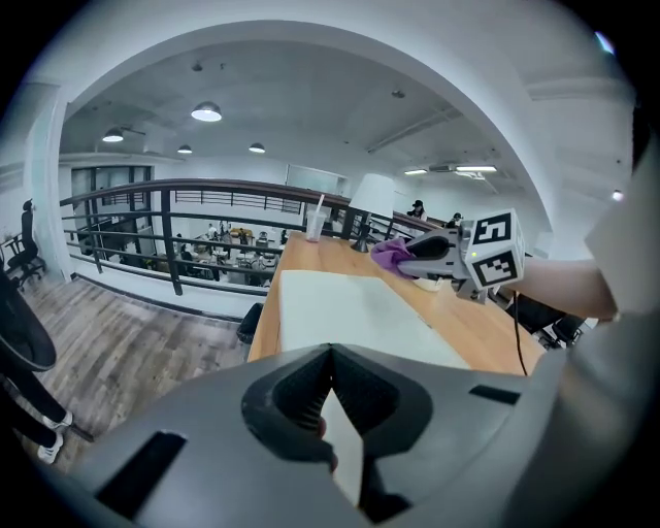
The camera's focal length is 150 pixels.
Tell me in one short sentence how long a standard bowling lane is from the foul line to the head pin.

A standard bowling lane is 60 feet, or about 18.3 metres, from the foul line to the head pin.

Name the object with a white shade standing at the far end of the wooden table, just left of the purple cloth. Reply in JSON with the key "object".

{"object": "table lamp"}

How far is the white lamp located at (376, 201) located from the cup located at (315, 219)? Give it in metres. Leave out the unit.

0.29

Between the spot at pixel (452, 195) and the cup located at (315, 219), which is at greater depth?

spot at pixel (452, 195)

Ranking the white lamp located at (376, 201) and the spot at pixel (268, 153) by distance from the camera, which comes out farther?

spot at pixel (268, 153)

Camera-to-spot at pixel (351, 268) range? Give it in metres. Leave out the unit.

0.56

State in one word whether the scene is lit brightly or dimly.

Brightly

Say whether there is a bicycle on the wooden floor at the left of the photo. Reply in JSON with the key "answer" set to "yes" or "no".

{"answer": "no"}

